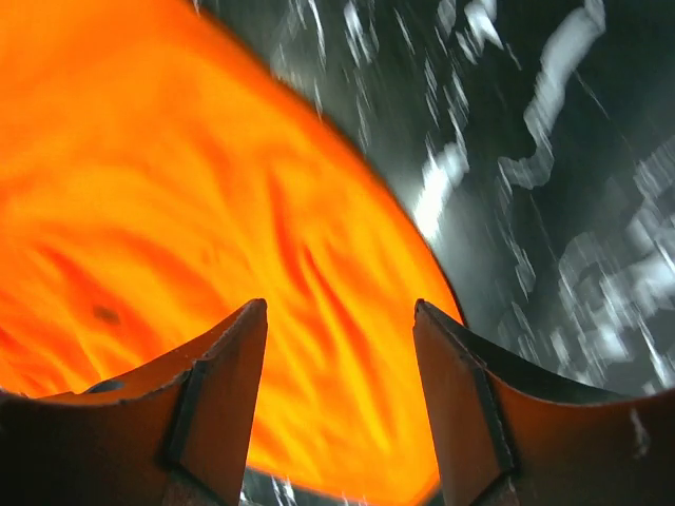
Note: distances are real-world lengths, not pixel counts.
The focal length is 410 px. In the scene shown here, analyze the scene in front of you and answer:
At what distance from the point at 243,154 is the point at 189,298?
0.113 metres

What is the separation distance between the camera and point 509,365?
3.44 inches

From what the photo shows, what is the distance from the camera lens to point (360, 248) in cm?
23.7

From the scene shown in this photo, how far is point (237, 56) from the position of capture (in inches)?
8.16

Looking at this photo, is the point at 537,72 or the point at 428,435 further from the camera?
the point at 428,435

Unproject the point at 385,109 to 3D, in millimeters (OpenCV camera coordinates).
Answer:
(22, -73, 203)

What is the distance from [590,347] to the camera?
235 mm

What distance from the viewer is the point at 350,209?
230mm

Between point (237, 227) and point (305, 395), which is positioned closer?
point (237, 227)

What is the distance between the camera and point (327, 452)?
1.063 feet

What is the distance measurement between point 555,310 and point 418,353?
0.425ft

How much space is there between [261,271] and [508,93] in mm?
169

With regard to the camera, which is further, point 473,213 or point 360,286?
point 360,286

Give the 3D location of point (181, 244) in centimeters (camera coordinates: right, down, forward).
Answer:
(-10.2, -0.9, 26.4)

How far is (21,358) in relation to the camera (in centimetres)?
35.0

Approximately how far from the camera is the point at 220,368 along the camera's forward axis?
0.096 m

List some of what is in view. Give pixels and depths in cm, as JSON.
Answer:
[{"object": "orange cloth", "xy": [159, 211], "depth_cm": 25.7}]

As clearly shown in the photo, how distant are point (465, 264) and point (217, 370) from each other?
0.169 metres
